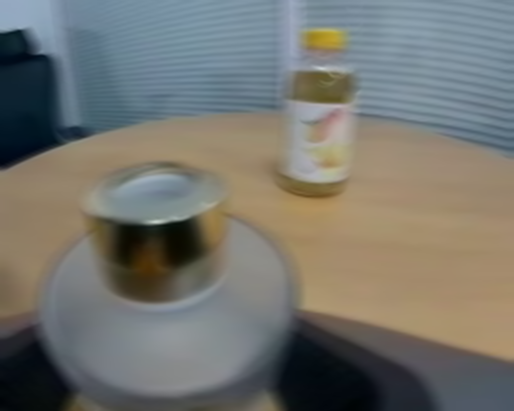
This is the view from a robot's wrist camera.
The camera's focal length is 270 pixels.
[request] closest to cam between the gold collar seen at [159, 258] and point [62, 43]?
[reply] the gold collar seen at [159, 258]
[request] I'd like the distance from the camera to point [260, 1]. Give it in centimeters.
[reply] 65.6 cm
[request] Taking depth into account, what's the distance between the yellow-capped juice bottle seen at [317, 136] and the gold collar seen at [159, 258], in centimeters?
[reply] 24.5 cm
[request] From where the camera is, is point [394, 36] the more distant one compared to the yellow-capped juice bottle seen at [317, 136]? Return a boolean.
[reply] true
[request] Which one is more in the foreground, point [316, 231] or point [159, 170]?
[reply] point [159, 170]
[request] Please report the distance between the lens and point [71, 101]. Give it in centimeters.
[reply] 106.8 cm
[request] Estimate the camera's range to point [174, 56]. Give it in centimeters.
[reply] 81.4 cm
